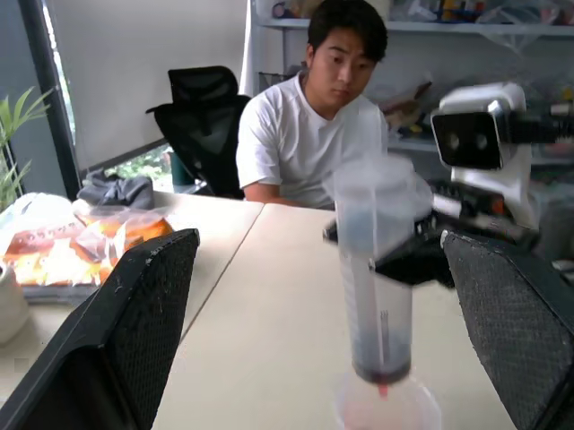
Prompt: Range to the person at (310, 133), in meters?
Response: 0.996 m

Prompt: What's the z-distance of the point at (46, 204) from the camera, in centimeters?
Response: 50.7 cm

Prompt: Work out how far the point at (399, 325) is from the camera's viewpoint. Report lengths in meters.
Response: 0.208 m

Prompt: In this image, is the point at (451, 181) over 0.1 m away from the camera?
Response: Yes

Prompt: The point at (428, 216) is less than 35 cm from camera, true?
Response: Yes

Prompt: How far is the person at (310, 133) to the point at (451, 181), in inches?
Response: 31.6 in

